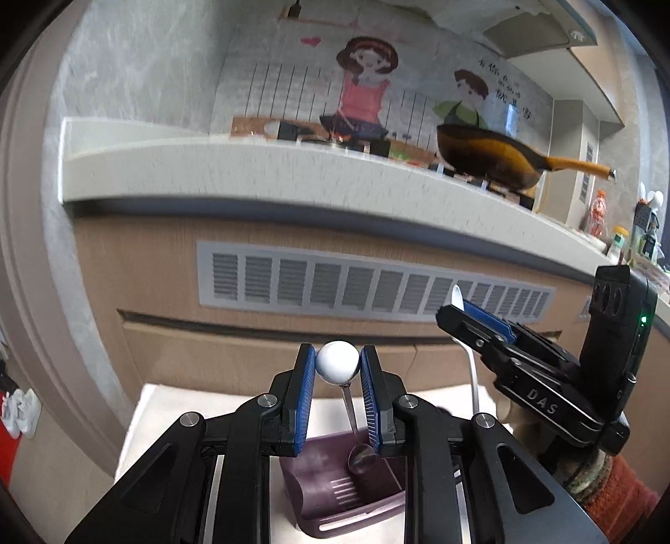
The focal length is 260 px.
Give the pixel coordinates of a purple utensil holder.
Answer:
(335, 498)

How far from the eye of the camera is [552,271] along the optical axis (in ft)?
1.14

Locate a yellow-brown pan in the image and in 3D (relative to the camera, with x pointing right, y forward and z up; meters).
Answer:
(494, 159), at (0.346, 0.436, 0.270)

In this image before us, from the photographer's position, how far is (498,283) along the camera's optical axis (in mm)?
331

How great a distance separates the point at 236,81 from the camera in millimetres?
569

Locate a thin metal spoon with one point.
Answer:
[349, 411]

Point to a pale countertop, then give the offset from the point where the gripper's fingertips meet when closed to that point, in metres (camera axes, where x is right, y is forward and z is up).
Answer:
(292, 167), offset (-0.037, 0.076, 0.136)

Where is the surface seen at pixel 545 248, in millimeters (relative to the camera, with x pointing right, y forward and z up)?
(311, 288, 51)

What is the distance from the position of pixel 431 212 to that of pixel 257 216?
0.577 feet

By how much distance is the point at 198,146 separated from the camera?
0.18 m

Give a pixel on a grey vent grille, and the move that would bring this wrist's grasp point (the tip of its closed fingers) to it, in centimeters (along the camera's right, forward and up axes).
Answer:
(369, 288), offset (3.9, 17.0, 2.8)

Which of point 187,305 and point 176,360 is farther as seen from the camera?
point 176,360

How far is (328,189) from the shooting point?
0.22 metres

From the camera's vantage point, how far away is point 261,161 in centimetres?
19.9

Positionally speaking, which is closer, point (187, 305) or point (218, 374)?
point (187, 305)

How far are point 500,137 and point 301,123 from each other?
0.56m

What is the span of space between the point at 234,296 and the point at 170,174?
15.2 cm

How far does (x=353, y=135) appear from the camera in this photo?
2.333 ft

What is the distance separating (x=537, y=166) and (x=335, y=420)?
2.174 ft

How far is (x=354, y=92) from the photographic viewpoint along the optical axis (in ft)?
2.11

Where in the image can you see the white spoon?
(472, 368)

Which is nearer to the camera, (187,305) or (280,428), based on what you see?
(280,428)

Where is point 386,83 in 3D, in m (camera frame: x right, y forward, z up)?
(0.163, 0.634, 0.642)
